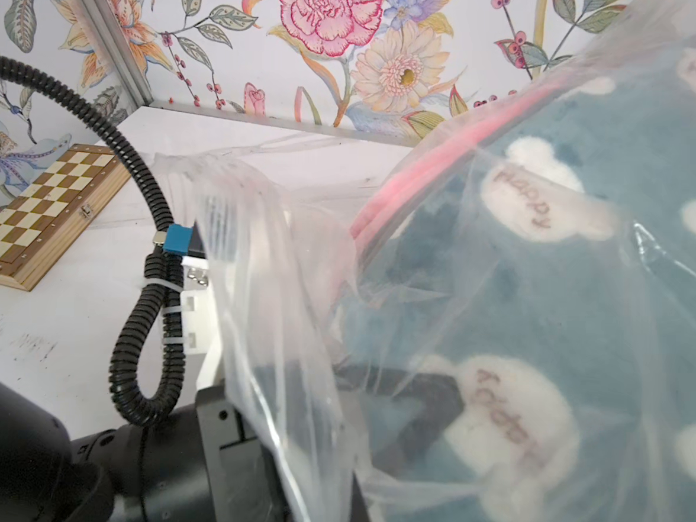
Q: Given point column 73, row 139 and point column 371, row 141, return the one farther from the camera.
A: point column 73, row 139
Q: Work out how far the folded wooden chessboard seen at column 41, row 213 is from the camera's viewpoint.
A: 522 mm
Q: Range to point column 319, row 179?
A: 538 mm
